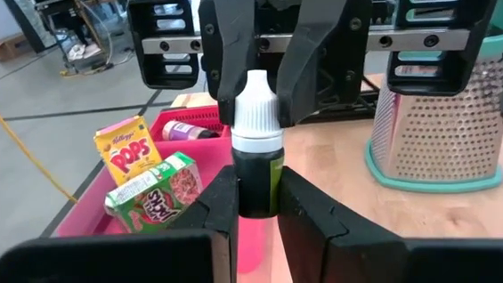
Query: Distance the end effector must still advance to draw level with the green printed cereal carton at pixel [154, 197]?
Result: 22.6cm or so.
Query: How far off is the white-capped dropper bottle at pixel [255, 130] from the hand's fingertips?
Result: Close to 2.6cm.
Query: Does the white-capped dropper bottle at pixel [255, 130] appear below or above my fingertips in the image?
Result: In the image, the white-capped dropper bottle at pixel [255, 130] is above the fingertips.
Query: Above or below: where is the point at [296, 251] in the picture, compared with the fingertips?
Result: The point at [296, 251] appears below the fingertips in the picture.
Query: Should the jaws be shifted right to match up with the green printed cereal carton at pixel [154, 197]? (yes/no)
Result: No.
